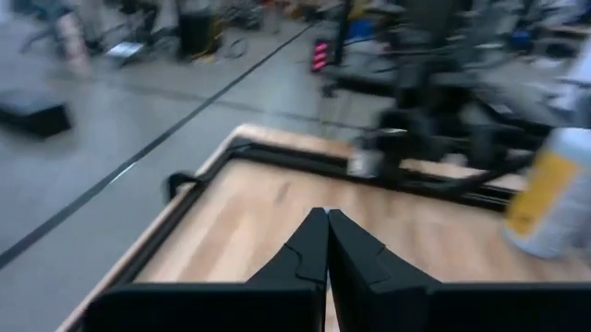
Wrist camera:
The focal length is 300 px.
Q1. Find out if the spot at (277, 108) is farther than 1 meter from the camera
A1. Yes

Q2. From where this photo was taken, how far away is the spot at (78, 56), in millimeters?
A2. That's 3550 millimeters.

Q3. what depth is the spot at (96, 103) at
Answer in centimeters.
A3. I'd estimate 274.9 centimeters.

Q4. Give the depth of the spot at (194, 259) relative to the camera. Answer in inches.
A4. Its depth is about 18.0 inches.

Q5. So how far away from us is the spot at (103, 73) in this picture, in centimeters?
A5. I'd say 336.8 centimeters.

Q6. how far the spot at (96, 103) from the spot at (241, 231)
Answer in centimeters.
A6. I'd say 294.1 centimeters.

